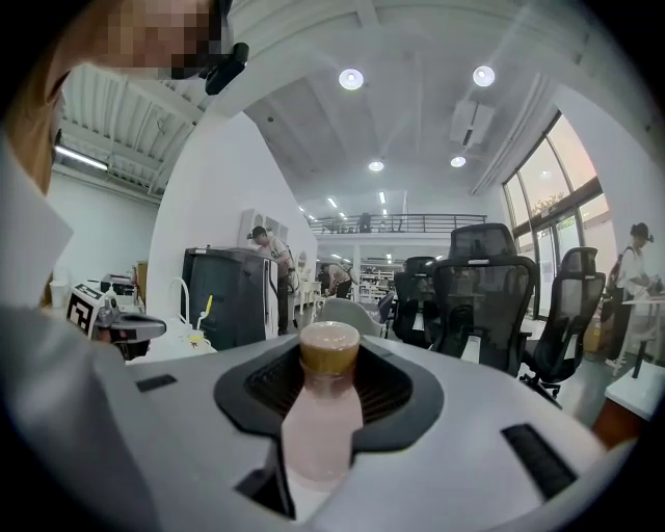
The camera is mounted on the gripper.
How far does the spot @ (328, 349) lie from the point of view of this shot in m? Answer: 0.08 m
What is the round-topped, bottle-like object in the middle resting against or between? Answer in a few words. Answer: The black gripper part
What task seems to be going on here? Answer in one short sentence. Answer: A gripper seems to be handling a small bottle-like container.
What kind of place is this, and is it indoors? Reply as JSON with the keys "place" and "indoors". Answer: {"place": "open workspace or workshop", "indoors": true}
